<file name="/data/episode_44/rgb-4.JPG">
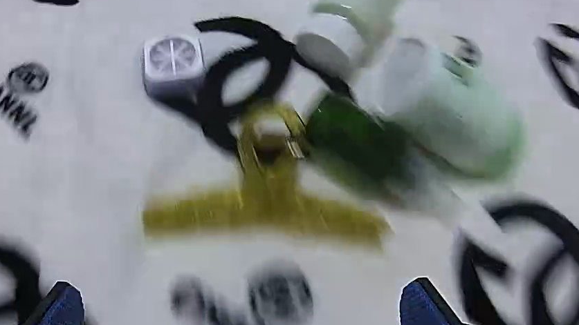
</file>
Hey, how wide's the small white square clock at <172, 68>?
32 millimeters.

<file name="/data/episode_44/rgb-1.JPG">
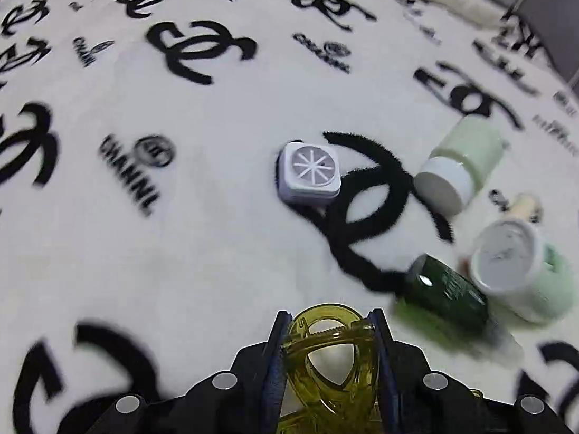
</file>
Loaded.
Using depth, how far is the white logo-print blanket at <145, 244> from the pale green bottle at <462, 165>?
184 millimeters.

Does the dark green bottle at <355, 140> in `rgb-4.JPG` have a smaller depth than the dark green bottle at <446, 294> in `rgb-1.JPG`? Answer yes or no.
No.

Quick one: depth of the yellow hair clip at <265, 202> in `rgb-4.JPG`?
187 millimeters.

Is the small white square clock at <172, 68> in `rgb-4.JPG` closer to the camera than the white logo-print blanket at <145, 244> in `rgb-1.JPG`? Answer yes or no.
No.

